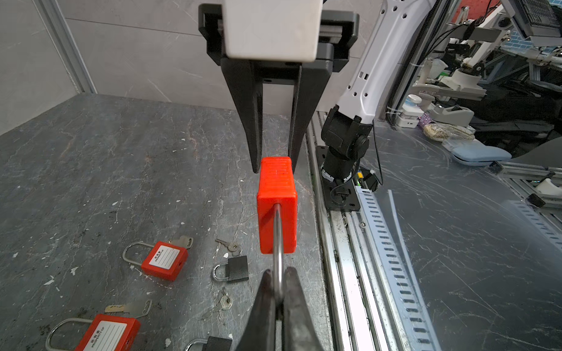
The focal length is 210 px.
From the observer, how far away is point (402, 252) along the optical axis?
364 millimetres

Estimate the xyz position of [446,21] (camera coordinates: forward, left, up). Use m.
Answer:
(0.548, -0.452, 0.394)

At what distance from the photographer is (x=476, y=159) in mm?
561

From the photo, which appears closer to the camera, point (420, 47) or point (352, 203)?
point (352, 203)

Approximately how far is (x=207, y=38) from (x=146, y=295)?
0.995 feet

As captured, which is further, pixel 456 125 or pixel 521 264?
pixel 456 125

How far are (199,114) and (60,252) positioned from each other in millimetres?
427

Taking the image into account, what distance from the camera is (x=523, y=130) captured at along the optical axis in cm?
102.6

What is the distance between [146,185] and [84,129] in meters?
0.279

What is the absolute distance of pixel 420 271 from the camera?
0.343m

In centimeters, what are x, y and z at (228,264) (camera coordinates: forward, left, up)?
(30.7, 7.7, -12.2)

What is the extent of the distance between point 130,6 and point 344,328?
844 millimetres

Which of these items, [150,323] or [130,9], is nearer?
[150,323]

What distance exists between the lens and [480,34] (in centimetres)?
56.5

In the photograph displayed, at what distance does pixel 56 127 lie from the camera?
1.641 ft

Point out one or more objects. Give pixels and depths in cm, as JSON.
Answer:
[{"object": "floor", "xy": [115, 171], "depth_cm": 42.0}]

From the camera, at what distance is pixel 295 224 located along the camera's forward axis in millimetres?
110

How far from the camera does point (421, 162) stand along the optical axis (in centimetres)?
56.3
